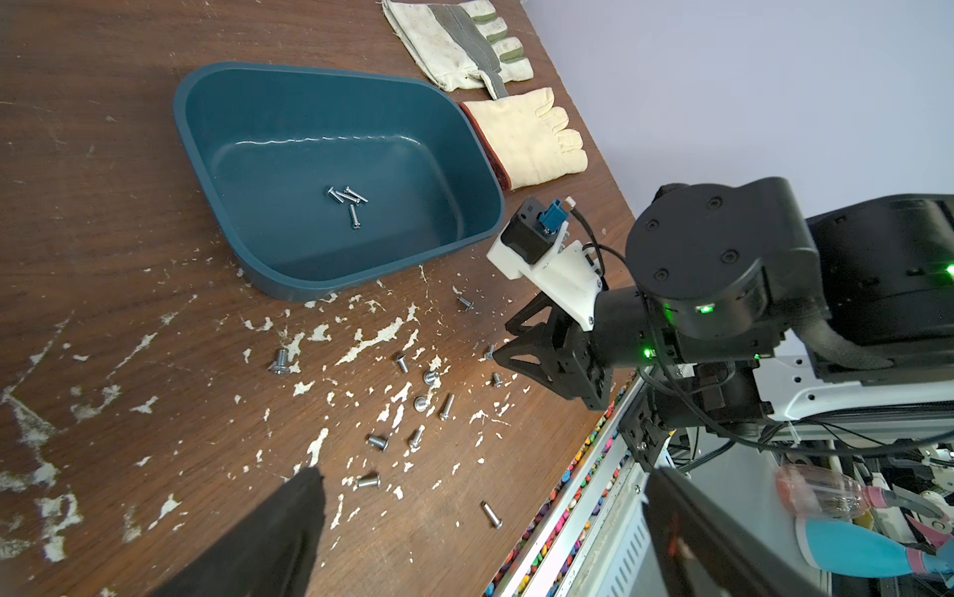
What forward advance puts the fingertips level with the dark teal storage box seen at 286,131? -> 26.1 cm
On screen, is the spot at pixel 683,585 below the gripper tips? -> Yes
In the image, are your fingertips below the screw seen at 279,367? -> Yes
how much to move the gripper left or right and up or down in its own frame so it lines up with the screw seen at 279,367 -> Left by 14.6 cm and down by 6.6 cm
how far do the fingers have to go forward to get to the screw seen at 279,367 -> 13.2 cm
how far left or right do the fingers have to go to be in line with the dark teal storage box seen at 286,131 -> Left by 17.1 cm
